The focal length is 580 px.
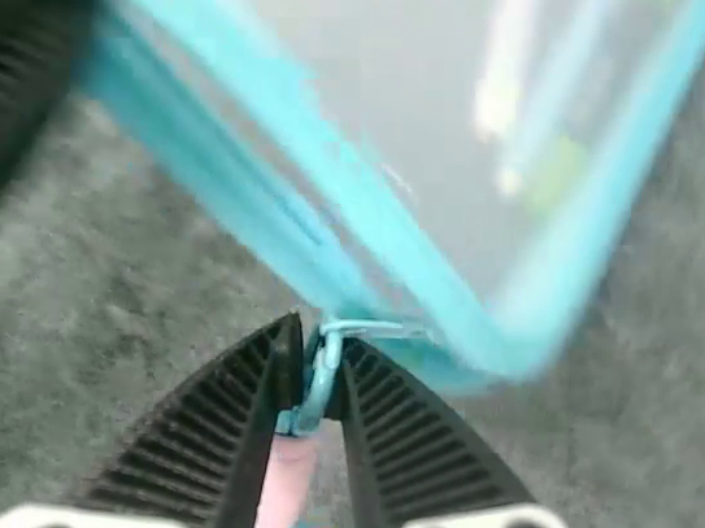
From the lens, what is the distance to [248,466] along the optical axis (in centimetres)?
9.6

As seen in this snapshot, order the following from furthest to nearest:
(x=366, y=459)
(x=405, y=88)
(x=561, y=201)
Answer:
(x=561, y=201) > (x=405, y=88) > (x=366, y=459)

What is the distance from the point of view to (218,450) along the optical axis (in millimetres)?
92

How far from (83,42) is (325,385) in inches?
3.14

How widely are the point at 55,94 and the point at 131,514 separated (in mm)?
68

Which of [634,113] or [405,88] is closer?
[405,88]

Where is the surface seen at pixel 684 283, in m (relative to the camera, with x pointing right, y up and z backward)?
(0.121, -0.007, -0.215)

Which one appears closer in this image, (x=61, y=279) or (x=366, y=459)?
(x=366, y=459)

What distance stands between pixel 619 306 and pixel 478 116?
3.43 inches

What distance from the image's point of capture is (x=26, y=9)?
0.327 ft

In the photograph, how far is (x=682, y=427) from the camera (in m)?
0.21

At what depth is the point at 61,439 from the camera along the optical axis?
8.04 inches

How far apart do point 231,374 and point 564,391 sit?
0.474ft

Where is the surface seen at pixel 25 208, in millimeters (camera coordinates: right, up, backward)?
(-114, 20, -204)

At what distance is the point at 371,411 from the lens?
105 millimetres

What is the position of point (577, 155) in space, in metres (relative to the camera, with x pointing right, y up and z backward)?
(0.081, 0.039, -0.211)

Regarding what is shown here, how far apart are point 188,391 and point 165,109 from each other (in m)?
0.06

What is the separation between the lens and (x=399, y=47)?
0.622 ft

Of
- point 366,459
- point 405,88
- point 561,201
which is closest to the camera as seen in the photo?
point 366,459

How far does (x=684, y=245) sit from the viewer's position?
8.46 inches

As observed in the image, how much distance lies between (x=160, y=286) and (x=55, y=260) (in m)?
0.04

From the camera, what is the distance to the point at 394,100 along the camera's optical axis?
19.1cm

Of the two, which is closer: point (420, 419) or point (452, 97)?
point (420, 419)
